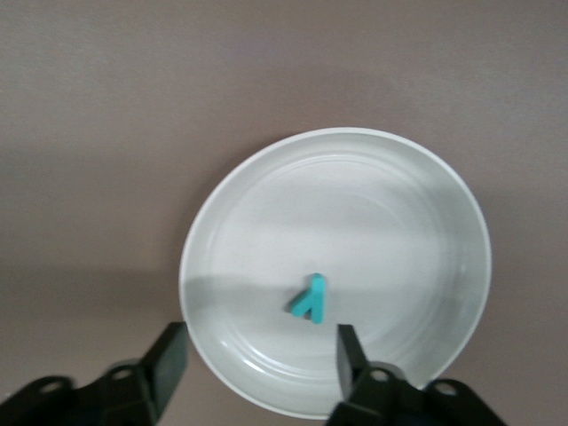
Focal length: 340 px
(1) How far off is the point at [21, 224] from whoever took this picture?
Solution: About 8.4 inches.
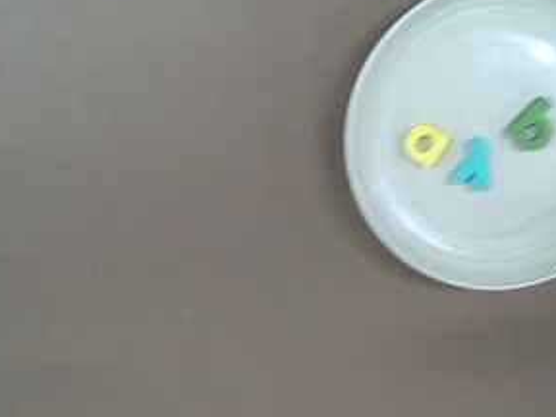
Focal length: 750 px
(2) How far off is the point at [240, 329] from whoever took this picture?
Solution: About 21.0 inches.
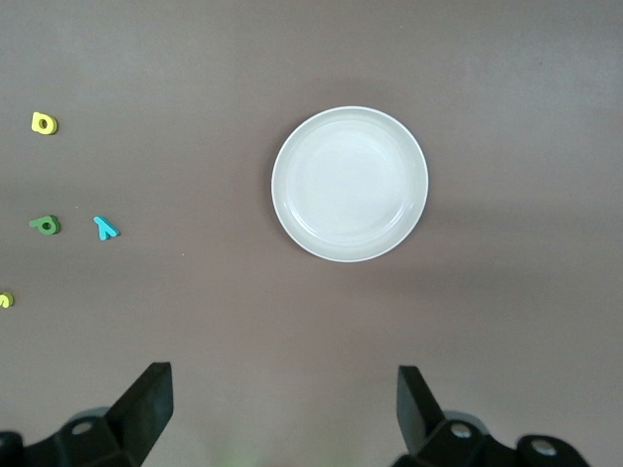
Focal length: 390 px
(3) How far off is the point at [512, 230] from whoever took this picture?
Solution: About 20.6 inches.
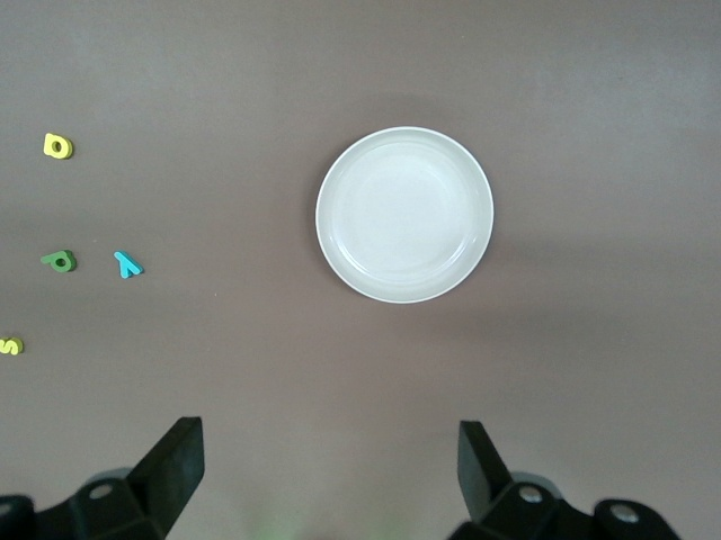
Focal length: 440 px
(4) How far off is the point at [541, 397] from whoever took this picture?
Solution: About 22.5 inches.
